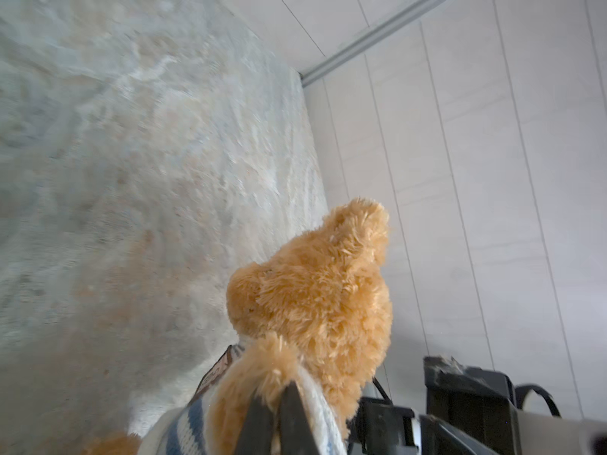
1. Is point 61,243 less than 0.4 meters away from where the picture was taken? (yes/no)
yes
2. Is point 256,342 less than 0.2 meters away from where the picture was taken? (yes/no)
yes
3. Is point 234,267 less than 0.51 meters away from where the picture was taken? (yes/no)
yes
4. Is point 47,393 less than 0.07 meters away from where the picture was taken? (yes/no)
no
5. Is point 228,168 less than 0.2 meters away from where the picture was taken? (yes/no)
no
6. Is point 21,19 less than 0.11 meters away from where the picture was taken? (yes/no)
no
